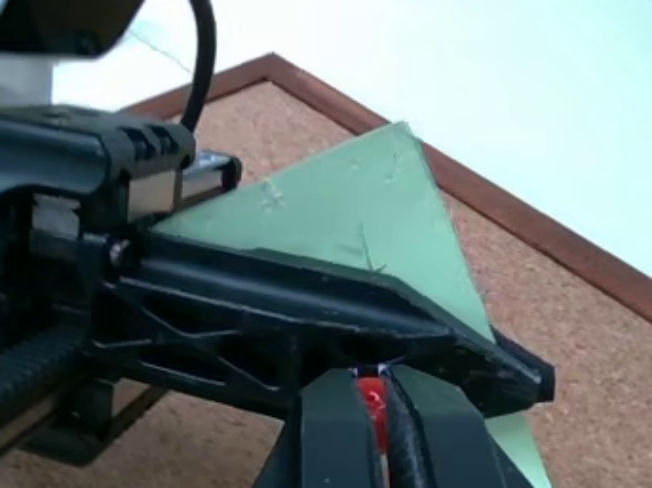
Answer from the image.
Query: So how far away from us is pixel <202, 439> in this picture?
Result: 21.1 cm.
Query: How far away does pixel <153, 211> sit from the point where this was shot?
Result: 13.4 cm.
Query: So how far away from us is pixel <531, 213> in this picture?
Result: 29.8 cm.
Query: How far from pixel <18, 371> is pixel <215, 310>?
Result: 3.2 cm.
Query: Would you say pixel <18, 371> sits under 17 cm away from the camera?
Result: Yep.
